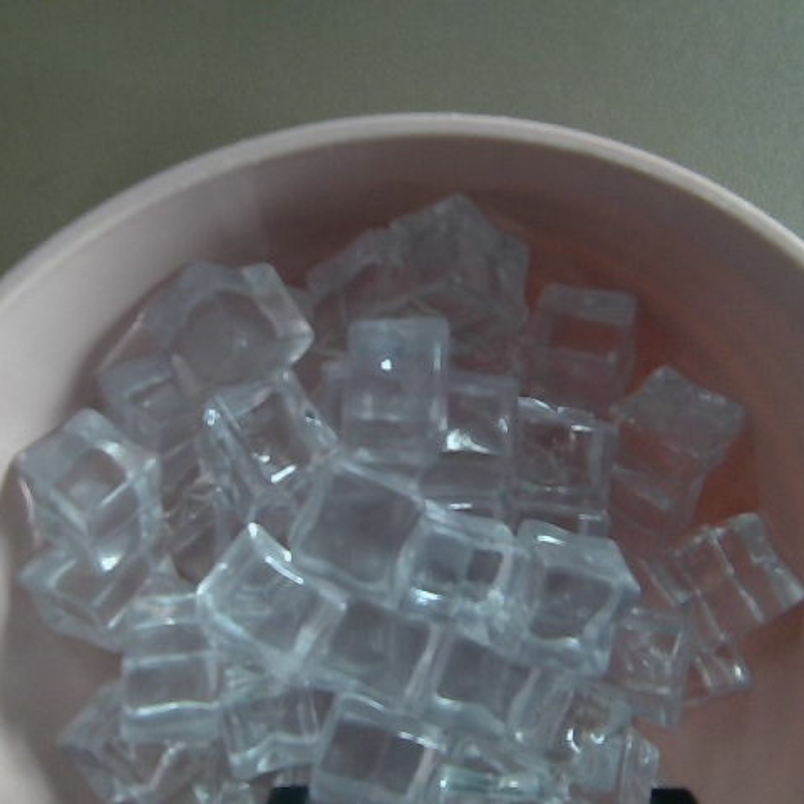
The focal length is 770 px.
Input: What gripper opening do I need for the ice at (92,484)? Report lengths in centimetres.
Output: I'd say 3.0 cm.
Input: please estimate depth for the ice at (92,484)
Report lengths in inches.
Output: Roughly 6.4 in from the viewpoint.
